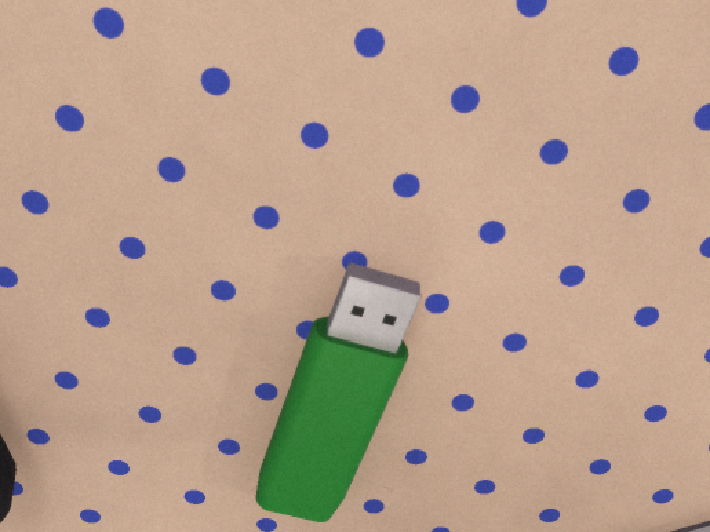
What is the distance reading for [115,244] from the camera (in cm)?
12.9

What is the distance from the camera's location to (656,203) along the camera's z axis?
123 millimetres

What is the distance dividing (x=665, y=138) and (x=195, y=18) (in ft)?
0.23

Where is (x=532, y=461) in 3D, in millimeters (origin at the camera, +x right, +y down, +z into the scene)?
(34, 37, 152)

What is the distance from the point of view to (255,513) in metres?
0.16

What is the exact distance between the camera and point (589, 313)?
13.4cm

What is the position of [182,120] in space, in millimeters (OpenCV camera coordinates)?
(-25, -21, 118)

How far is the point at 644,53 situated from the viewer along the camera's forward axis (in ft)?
0.36

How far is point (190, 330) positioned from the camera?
0.14m

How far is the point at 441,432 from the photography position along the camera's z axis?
0.488 ft

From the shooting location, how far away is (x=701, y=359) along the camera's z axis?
0.454 feet

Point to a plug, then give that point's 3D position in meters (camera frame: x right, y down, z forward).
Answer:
(338, 394), at (-0.003, 0.022, 0.135)
